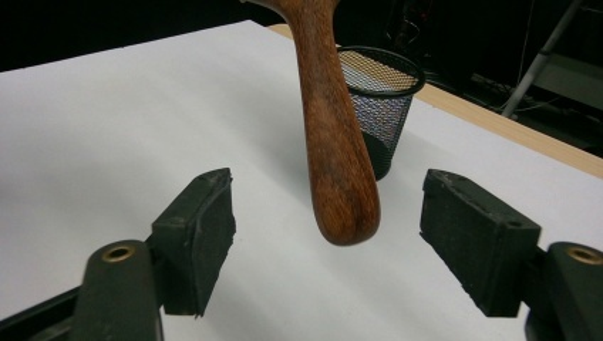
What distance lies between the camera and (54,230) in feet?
0.763

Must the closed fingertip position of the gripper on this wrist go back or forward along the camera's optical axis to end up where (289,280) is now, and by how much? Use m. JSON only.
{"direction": "forward", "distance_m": 0.104}

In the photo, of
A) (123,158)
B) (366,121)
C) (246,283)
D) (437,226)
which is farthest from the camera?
(123,158)

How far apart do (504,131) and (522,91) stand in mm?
1239

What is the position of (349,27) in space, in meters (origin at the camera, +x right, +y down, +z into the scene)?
(0.244, -0.722, 1.560)

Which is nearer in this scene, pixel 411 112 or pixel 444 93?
pixel 411 112

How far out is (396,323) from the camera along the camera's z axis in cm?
20.0

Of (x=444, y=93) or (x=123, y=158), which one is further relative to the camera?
(x=444, y=93)

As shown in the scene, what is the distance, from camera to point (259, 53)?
49.0cm

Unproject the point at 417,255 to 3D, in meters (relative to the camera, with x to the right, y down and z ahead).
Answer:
(0.090, 0.066, 0.239)

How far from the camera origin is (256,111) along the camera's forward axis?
14.56 inches

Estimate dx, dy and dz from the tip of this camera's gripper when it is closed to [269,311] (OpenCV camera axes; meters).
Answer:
(-0.029, 0.086, 0.088)

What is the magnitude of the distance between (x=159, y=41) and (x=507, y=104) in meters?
1.701

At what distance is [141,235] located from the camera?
0.235 meters

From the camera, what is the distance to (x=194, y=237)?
0.068m

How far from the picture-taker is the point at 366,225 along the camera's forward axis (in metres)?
0.131

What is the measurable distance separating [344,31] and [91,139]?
1495 millimetres

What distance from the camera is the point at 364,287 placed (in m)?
0.217

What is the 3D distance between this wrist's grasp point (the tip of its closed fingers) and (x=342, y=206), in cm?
2.1

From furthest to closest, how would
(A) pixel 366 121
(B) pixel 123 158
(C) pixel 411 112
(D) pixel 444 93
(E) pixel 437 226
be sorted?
(D) pixel 444 93
(C) pixel 411 112
(B) pixel 123 158
(A) pixel 366 121
(E) pixel 437 226

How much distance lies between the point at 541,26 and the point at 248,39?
1509 millimetres

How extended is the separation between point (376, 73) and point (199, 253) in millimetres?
266

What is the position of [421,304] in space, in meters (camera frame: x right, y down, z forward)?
(0.083, 0.092, 0.210)

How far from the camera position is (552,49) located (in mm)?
1239

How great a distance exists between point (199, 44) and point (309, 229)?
391 mm

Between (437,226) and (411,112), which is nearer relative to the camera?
(437,226)

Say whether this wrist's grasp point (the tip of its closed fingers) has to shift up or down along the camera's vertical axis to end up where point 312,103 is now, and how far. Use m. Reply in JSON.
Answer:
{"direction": "up", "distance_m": 0.035}
